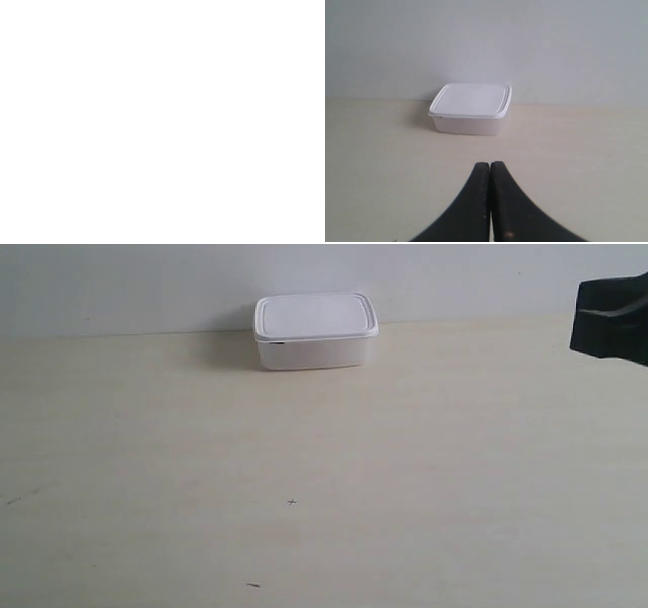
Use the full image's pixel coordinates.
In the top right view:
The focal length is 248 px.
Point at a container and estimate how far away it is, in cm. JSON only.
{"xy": [472, 107], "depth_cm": 57.2}
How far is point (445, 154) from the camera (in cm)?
55.2
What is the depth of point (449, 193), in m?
0.470
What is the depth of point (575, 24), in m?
0.512
